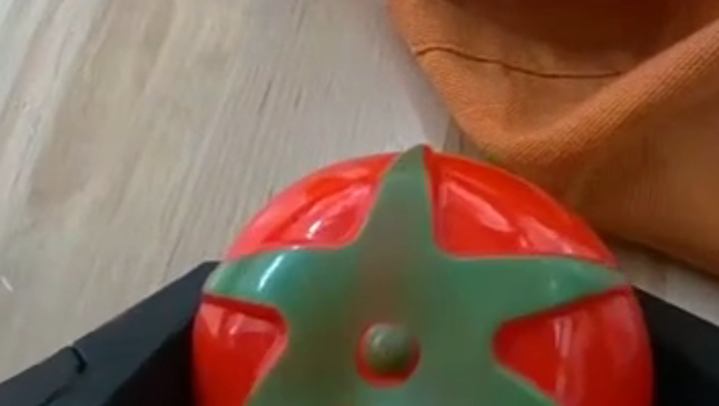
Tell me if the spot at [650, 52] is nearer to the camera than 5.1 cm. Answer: No
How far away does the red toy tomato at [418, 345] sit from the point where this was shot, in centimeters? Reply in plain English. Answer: From the viewpoint of this photo, the red toy tomato at [418, 345] is 6.9 cm away.
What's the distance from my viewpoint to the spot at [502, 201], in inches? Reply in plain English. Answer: The z-distance from the camera to the spot at [502, 201] is 3.0 in.
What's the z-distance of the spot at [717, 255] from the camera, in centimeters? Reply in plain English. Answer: The spot at [717, 255] is at a depth of 11.2 cm.
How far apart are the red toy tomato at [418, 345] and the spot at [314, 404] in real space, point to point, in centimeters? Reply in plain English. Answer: In the real scene, the red toy tomato at [418, 345] and the spot at [314, 404] are separated by 1.2 cm, point to point.
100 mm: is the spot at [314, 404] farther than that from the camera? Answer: No
